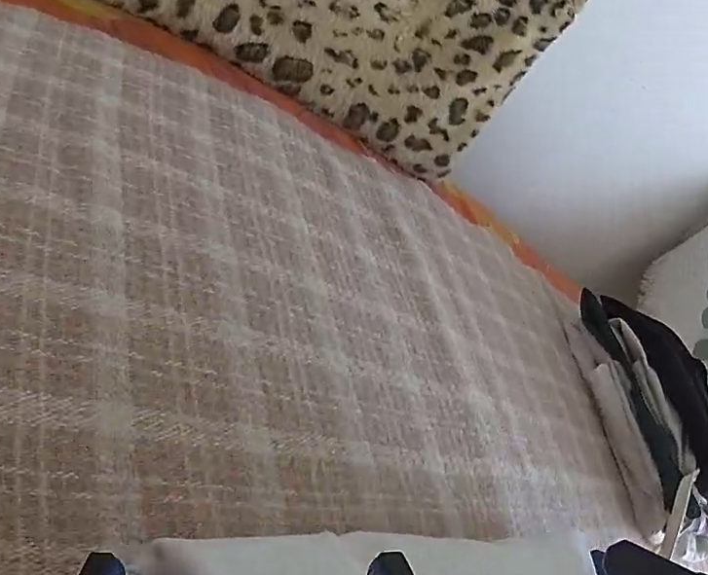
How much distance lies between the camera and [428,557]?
0.175m

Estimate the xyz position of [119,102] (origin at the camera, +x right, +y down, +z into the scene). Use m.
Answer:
(-0.095, -0.083, 0.235)

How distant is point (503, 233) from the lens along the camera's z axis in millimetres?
586

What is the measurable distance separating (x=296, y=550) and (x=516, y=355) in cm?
26.5

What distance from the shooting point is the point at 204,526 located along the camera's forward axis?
13.9cm

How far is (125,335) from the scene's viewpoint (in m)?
0.159

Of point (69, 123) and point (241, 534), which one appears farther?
point (69, 123)

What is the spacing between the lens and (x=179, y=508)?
137 mm

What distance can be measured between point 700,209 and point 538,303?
1.670ft

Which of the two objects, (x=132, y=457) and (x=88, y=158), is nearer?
(x=132, y=457)

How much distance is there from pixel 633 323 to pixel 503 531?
0.327 meters

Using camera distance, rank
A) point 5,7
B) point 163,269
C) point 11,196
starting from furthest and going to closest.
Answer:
point 5,7 > point 163,269 > point 11,196

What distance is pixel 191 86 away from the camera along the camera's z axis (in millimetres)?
288

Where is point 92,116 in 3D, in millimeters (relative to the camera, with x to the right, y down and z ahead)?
(-99, -72, 215)

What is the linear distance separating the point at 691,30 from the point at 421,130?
0.395m

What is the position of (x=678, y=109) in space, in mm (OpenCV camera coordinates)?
(401, -234, 639)

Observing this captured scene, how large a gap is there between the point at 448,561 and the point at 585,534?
0.574ft

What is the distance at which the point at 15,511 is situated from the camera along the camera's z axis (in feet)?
0.346

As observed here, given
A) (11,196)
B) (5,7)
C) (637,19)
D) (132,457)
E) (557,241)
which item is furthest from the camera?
(557,241)

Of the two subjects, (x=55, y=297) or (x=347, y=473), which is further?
(x=347, y=473)

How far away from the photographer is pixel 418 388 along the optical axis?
0.253m

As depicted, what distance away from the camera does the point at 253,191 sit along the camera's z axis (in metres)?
0.259

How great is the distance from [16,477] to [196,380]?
0.065 meters
